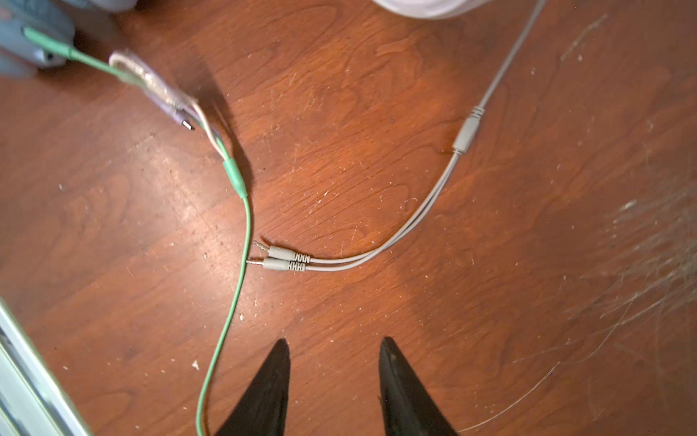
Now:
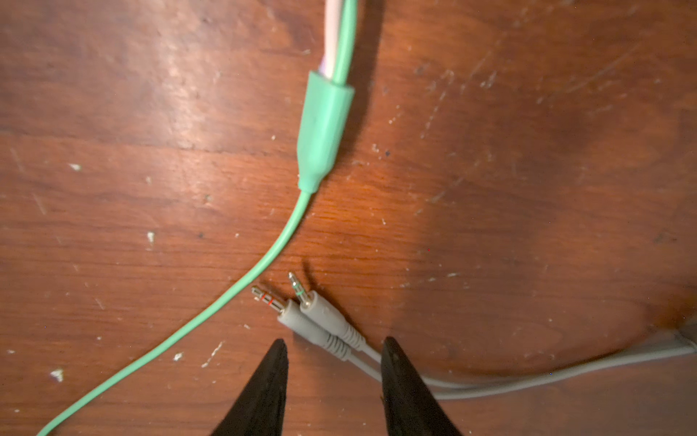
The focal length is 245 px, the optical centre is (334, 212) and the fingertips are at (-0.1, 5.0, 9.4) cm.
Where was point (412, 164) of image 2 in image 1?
[275, 165]
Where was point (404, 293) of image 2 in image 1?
[313, 215]
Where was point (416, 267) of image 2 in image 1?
[309, 200]
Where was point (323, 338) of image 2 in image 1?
[287, 264]
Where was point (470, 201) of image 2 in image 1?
[305, 162]
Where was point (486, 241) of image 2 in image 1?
[326, 170]
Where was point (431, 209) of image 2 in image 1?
[294, 175]
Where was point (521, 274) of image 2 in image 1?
[353, 173]
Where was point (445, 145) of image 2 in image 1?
[281, 152]
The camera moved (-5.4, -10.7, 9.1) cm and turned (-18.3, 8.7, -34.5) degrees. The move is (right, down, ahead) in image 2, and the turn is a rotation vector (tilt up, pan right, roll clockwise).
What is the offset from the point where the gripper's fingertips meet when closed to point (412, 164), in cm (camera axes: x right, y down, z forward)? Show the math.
Match in image 1: (275, 165)
Lens distortion: small
Without the rotation = (275, 165) rotated by (18.3, -8.7, 34.5) degrees = (295, 32)
Disparity in y = 32 - 164 = -132 px
Pixels from centre = 32 - 212 = -180 px
Depth = (focal length * move down - pixels from centre * move ahead) / disparity = (245 * (-10.7) - (-180) * 9.1) / (-132) = (-2621.5 - (-1638)) / (-132) = -983.5 / (-132) = 7.5 cm
Right of the camera = (x - centre x) * depth / focal length = (412 - 334) * 7.5 / 245 = 2.4 cm
Down from the camera = (y - centre y) * depth / focal length = (164 - 212) * 7.5 / 245 = -1.5 cm
From the fingertips = (right, down, depth) - fingertips = (2.4, -1.5, 7.5) - (-0.1, 5.0, 9.4) = (2.5, -6.5, -1.9) cm
Would closing now pinch that exact spot? no
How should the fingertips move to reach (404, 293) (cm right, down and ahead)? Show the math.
Match in image 1: (313, 215)
Lens distortion: small
Without the rotation = (313, 215) rotated by (18.3, -8.7, 34.5) degrees = (301, 113)
Disparity in y = 113 - 293 = -180 px
Pixels from centre = 113 - 212 = -99 px
Depth = (focal length * move down - pixels from centre * move ahead) / disparity = (245 * (-10.7) - (-99) * 9.1) / (-180) = (-2621.5 - (-900.9)) / (-180) = -1720.6 / (-180) = 9.6 cm
Right of the camera: about 2.7 cm
Down from the camera: about 3.0 cm
From the fingertips = (right, down, depth) - fingertips = (2.7, 3.0, 9.6) - (-0.1, 5.0, 9.4) = (2.8, -2.0, 0.2) cm
Would closing now pinch that exact spot? no
